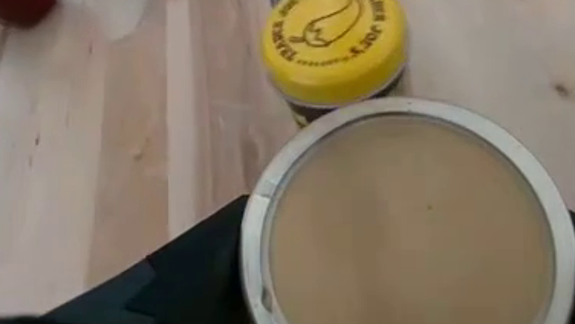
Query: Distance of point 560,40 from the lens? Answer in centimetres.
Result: Roughly 25.4 centimetres.
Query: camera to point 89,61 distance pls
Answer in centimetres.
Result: Roughly 36.6 centimetres.
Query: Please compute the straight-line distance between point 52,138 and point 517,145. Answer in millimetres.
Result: Roughly 313 millimetres.
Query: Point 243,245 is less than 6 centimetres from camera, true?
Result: Nope.
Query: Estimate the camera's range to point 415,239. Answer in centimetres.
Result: Roughly 8.5 centimetres.
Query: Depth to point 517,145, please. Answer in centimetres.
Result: Roughly 8.7 centimetres.
